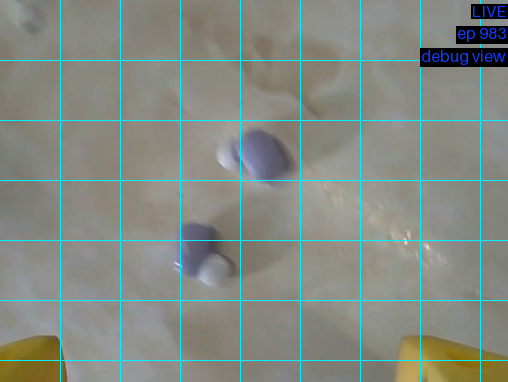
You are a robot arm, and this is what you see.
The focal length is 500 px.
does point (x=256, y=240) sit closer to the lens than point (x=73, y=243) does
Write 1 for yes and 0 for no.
1
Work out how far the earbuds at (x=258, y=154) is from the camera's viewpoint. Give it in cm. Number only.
18.6
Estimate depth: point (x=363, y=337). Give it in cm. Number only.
17.5
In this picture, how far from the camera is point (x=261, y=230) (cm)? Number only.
19.5
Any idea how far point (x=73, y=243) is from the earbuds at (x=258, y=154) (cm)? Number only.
10.7
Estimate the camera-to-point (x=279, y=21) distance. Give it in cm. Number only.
20.4
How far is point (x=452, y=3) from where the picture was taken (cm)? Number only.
17.7
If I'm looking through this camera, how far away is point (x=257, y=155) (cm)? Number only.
18.6
